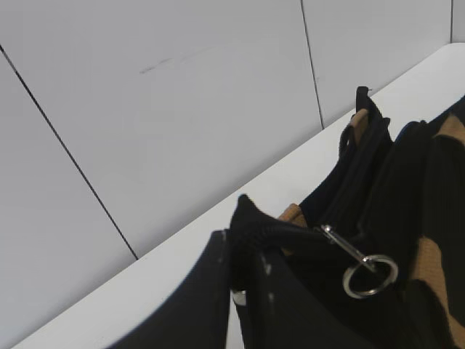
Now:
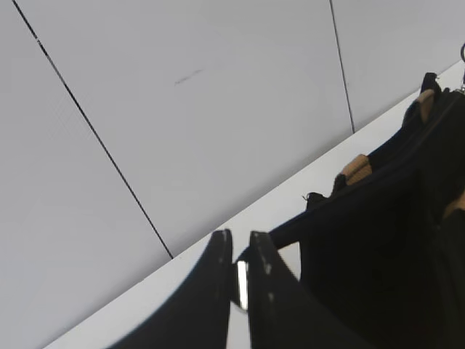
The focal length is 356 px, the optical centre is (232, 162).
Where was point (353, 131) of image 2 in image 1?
[322, 128]
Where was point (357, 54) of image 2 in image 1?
[325, 50]
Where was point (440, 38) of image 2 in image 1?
[404, 38]
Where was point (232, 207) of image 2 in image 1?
[201, 205]
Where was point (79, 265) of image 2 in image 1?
[34, 268]
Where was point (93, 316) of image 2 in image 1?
[51, 323]
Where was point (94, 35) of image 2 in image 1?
[49, 20]
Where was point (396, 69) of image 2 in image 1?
[362, 67]
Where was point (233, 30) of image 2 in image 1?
[201, 21]
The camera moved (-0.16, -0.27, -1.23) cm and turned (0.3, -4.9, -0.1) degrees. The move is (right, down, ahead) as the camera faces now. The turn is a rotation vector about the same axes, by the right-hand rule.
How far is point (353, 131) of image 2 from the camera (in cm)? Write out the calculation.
In image 1: (322, 128)
Lens distortion: small
Corrected for the turn = (322, 128) rotated by (-0.3, 4.9, 0.1) degrees = (355, 129)
Shift in x = 355 - 353 = 2 px, too small to triangulate
Estimated depth ~ 57.9 cm
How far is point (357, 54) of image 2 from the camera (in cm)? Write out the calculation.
In image 1: (325, 50)
Lens distortion: small
Corrected for the turn = (325, 50) rotated by (-0.3, 4.9, 0.1) degrees = (358, 49)
Shift in y = 49 - 54 = -5 px, too small to triangulate
Estimated depth ~ 52.0 cm
